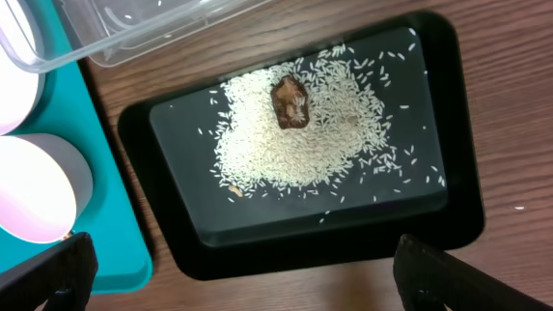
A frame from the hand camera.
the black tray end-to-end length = 27.5 centimetres.
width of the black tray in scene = 18.9 centimetres.
